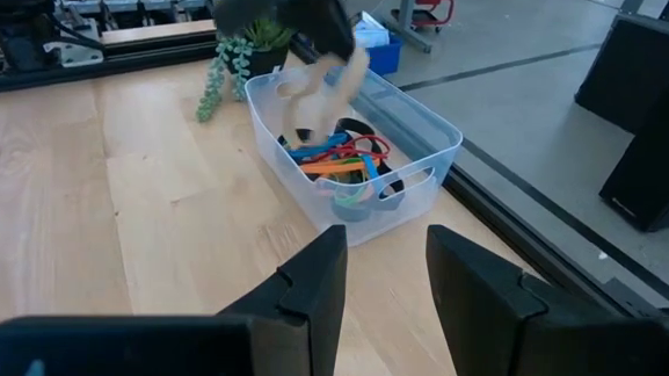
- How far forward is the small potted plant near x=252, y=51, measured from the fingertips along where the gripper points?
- It's 0.419 m.
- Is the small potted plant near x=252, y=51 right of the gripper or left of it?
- Left!
